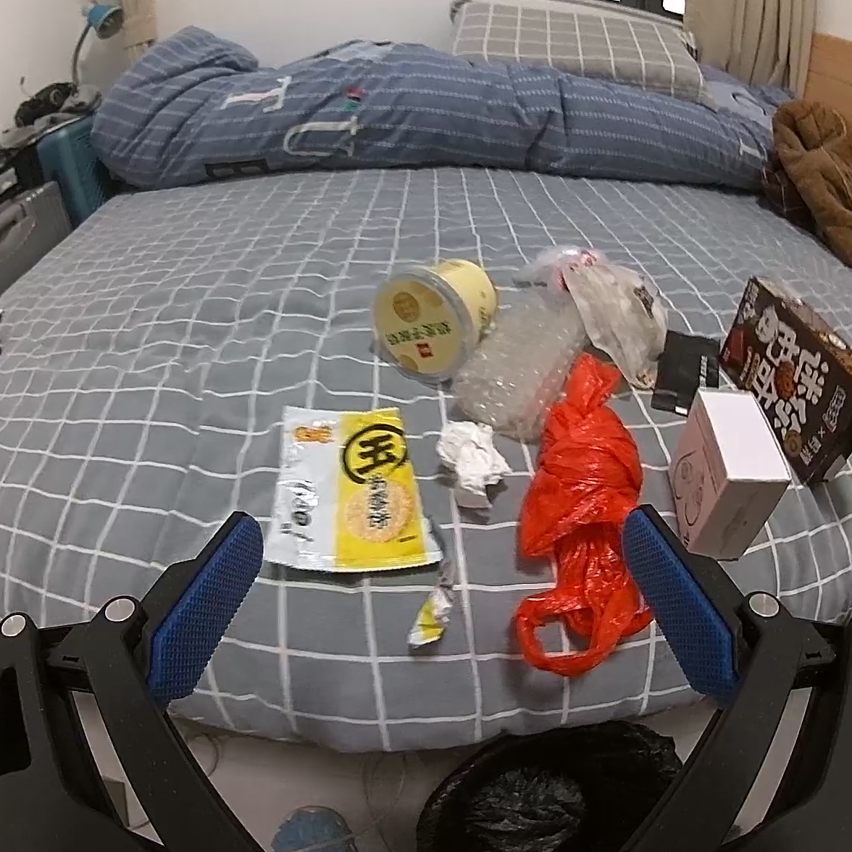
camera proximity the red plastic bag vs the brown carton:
The red plastic bag
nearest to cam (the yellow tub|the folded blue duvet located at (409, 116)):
The yellow tub
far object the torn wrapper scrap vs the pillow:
The pillow
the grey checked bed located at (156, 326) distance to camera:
0.385 m
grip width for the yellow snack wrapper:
0.081 m
